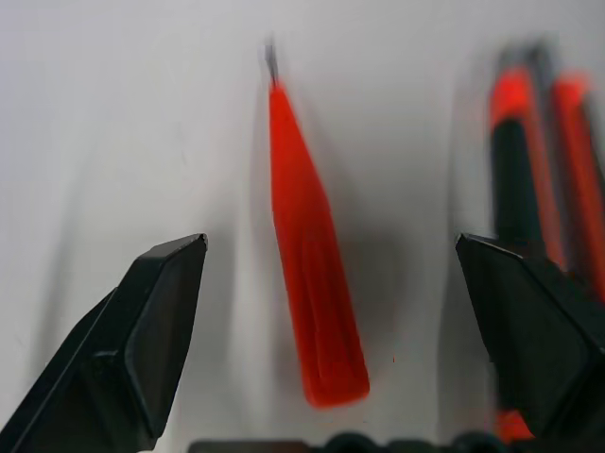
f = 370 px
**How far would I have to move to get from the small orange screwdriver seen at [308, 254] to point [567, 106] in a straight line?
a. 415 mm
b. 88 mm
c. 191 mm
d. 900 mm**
b

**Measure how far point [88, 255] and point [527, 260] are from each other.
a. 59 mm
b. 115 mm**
b

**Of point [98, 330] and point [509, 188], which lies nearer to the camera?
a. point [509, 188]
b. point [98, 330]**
b

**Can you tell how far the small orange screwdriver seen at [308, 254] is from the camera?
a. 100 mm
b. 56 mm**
a

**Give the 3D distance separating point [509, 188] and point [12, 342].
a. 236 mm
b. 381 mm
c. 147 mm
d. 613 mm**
c

